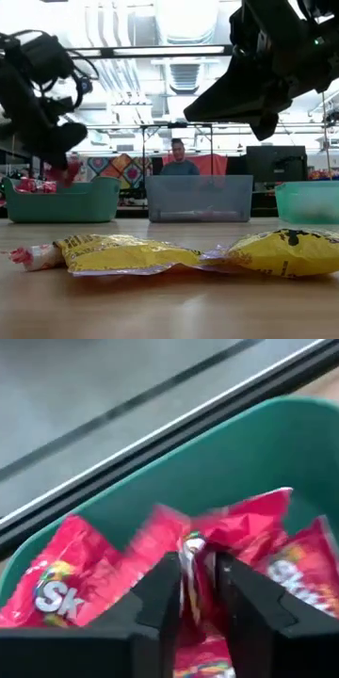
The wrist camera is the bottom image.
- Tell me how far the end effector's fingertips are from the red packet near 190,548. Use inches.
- 0.5 in
